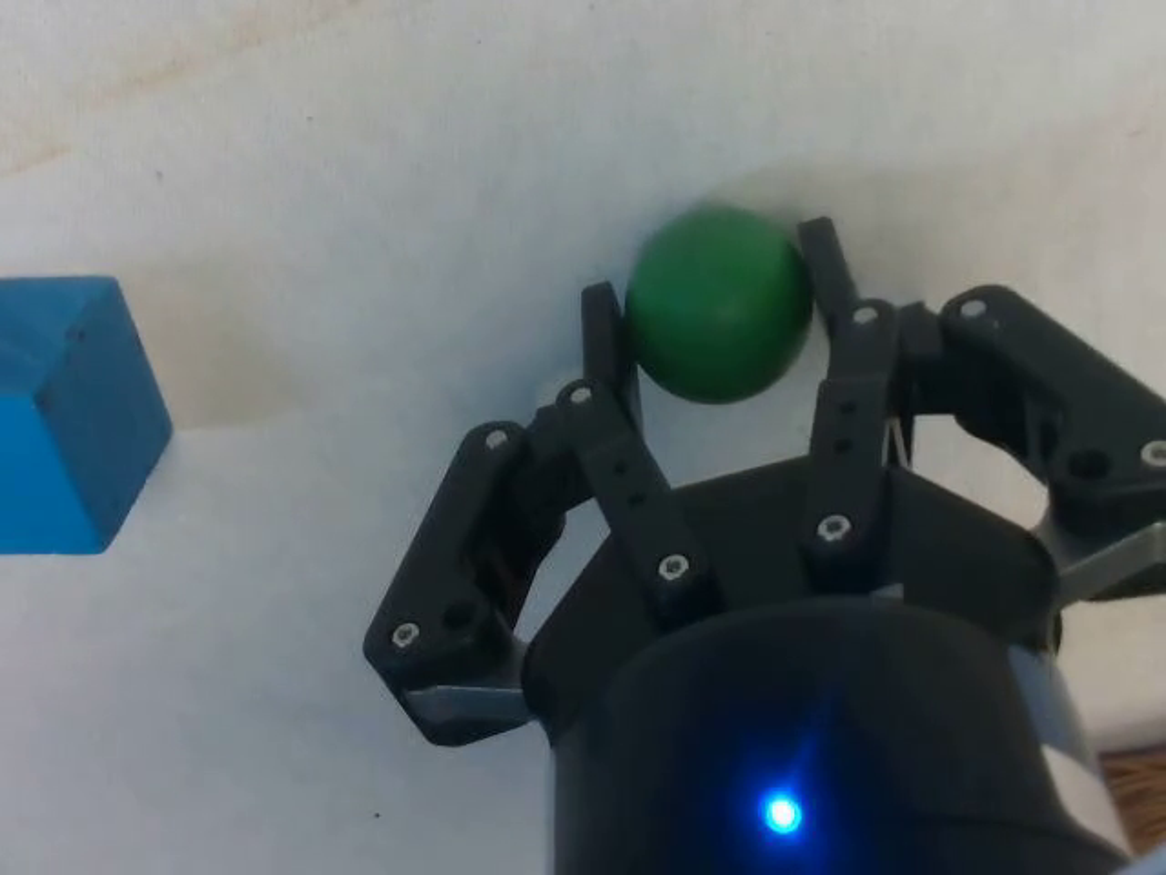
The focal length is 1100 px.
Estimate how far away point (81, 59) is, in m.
0.244
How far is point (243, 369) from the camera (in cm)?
29.6
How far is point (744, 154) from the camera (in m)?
0.251
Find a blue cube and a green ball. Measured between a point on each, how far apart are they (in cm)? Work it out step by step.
Blue cube: at (86, 427), depth: about 26.3 cm
Green ball: at (718, 290), depth: about 22.7 cm
Offset in the image plane: about 14.7 cm
Depth offset = 26.3 - 22.7 = 3.6 cm
Straight-line distance = sqrt(offset in the image plane^2 + depth offset^2) = sqrt(14.7^2 + 3.6^2) = 15.1 cm
